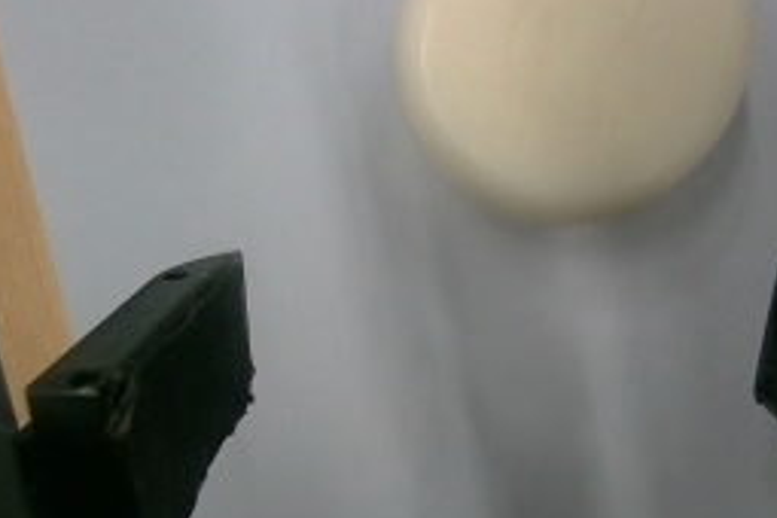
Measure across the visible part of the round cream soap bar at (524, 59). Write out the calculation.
Physical span ≈ 6.2 cm
Edges: (400, 59), (748, 59)
Span in pixels = 748 − 400 = 348 px
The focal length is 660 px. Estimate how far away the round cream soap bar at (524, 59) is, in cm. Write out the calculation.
Distance from the camera = focal length × physical span / span in pixels = 660 × 6.2 / 348 = 11.8 cm
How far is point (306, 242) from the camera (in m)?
0.157
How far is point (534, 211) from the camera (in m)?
0.123
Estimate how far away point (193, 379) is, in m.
0.079
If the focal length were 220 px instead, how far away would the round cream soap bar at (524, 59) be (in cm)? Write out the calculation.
Distance from the camera = focal length × physical span / span in pixels = 220 × 6.2 / 348 = 3.9 cm
